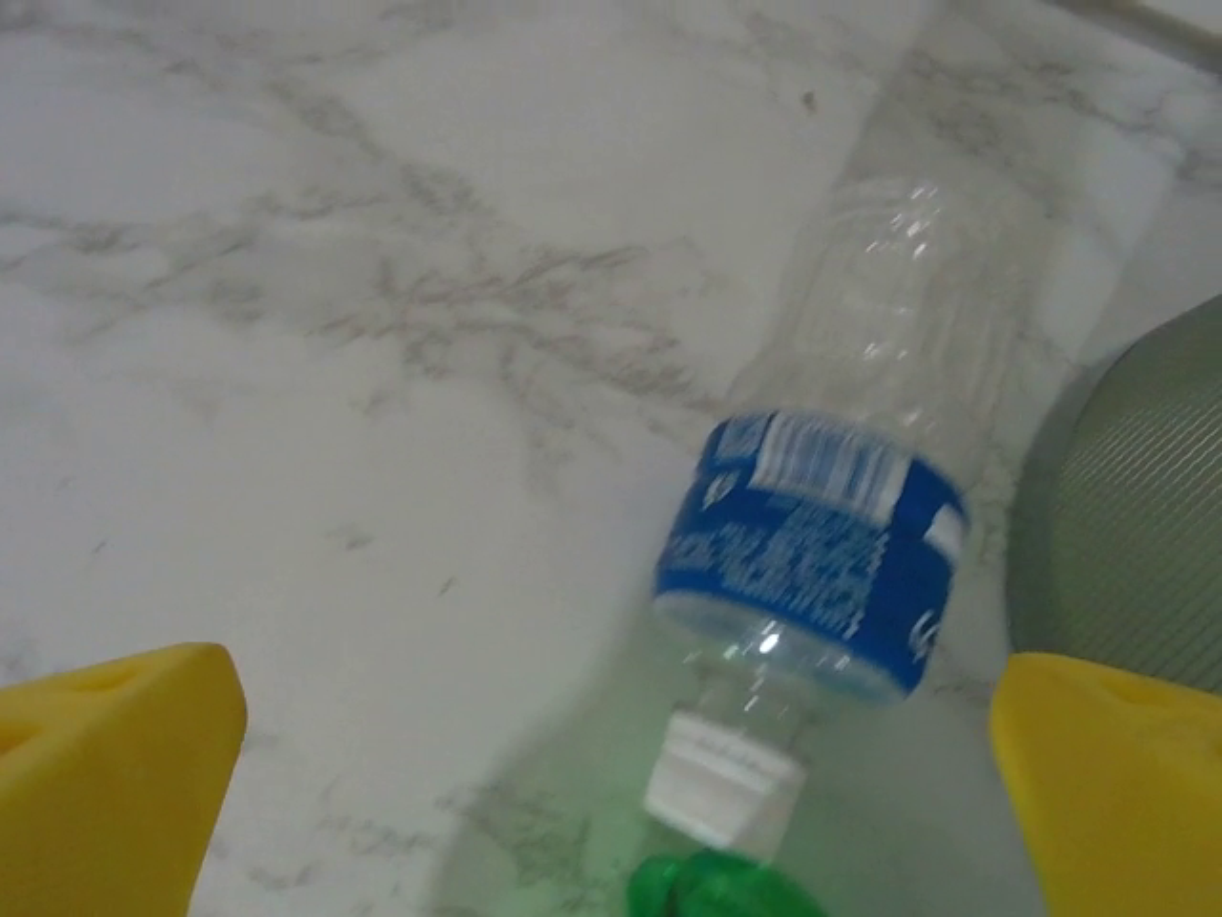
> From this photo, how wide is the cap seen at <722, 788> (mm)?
29 millimetres
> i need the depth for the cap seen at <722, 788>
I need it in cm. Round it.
15 centimetres
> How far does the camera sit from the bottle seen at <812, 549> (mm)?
149 millimetres
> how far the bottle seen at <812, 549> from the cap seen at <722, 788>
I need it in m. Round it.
0.05 metres
